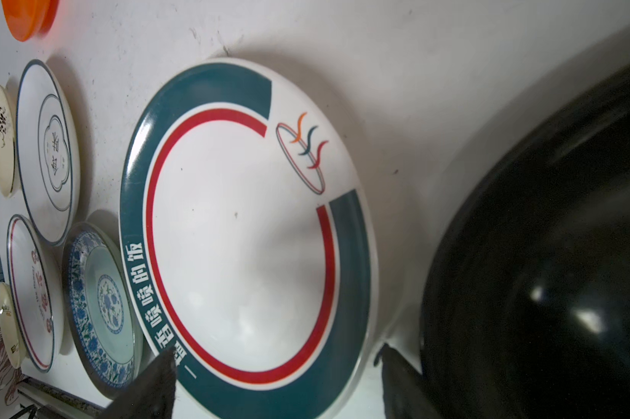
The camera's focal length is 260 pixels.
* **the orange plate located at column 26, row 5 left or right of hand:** left
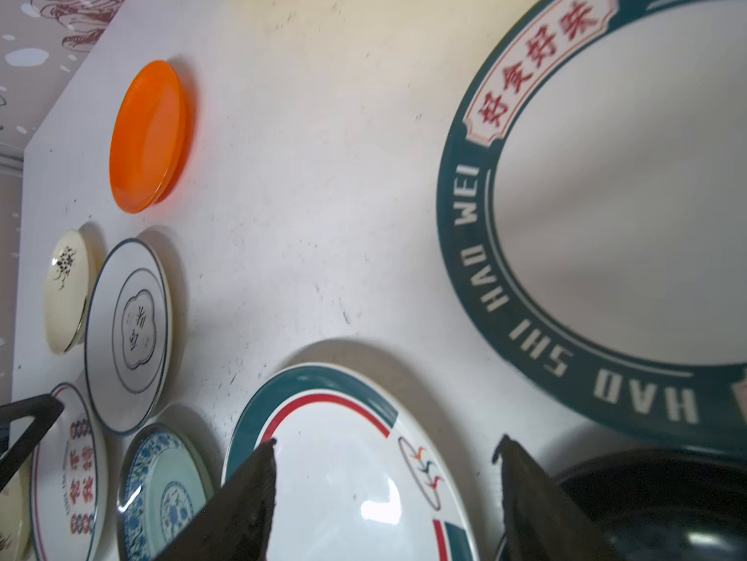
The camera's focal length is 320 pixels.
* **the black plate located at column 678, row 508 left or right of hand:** right
